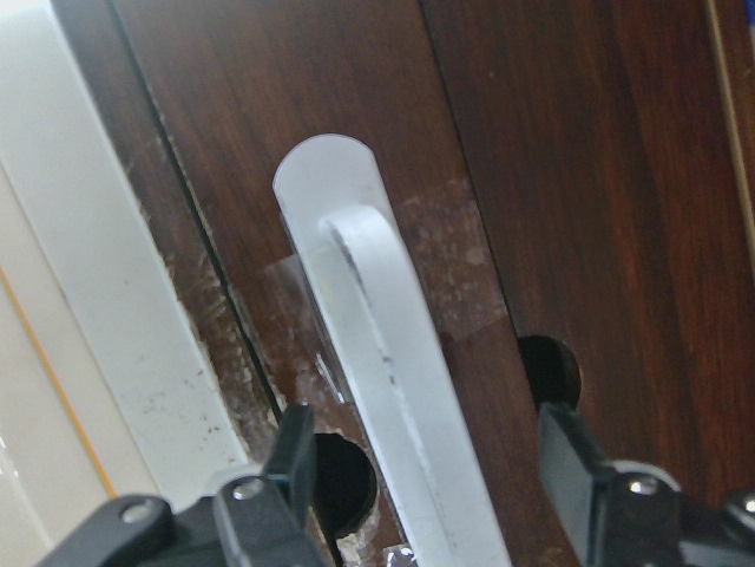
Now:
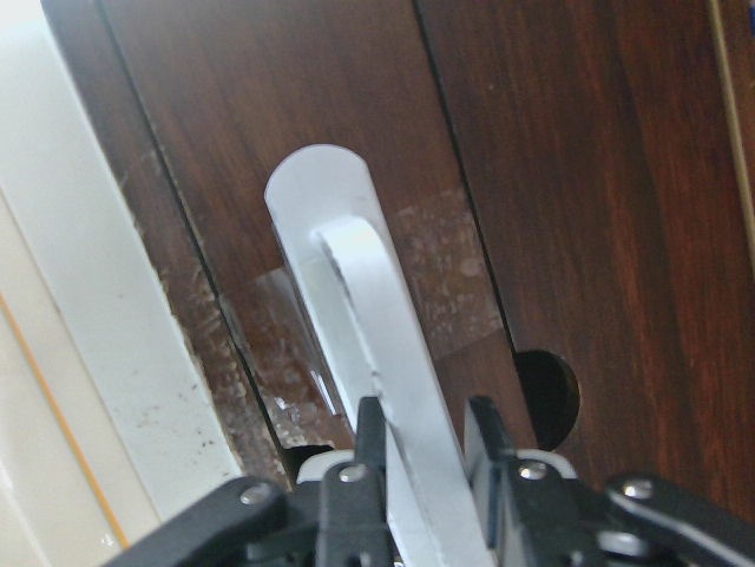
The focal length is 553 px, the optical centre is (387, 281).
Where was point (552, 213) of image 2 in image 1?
[553, 200]
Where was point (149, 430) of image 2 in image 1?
[157, 417]
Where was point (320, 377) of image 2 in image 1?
[328, 365]
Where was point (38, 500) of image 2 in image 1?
[47, 488]
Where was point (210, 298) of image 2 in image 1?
[216, 283]
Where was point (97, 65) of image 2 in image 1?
[104, 54]
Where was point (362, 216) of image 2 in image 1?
[371, 205]
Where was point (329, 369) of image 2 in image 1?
[338, 357]
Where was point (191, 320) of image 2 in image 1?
[197, 306]
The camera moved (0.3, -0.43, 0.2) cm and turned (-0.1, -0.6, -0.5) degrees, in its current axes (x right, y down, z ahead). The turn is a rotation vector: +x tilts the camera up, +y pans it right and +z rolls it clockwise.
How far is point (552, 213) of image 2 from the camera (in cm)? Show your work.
Same point in image 1: (553, 200)
Lens distortion: small
Without the rotation = (553, 200) rotated by (0.1, 0.6, 0.5) degrees = (560, 200)
Disparity in y = 200 - 213 = -13 px
Pixels from centre = 200 - 281 = -81 px
Depth = (focal length * move down - pixels from centre * move ahead) / disparity = (553 * (-0.43) - (-81) * 0.2) / (-13) = (-237.79 - (-16.2)) / (-13) = -221.59 / (-13) = 17.0 cm
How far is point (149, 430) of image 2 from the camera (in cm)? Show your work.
Same point in image 1: (157, 417)
Lens distortion: small
Without the rotation = (157, 417) rotated by (0.1, 0.6, 0.5) degrees = (163, 413)
Disparity in y = 413 - 430 = -17 px
Pixels from centre = 413 - 281 = 132 px
Depth = (focal length * move down - pixels from centre * move ahead) / disparity = (553 * (-0.43) - 132 * 0.2) / (-17) = (-237.79 - 26.4) / (-17) = -264.19 / (-17) = 15.5 cm
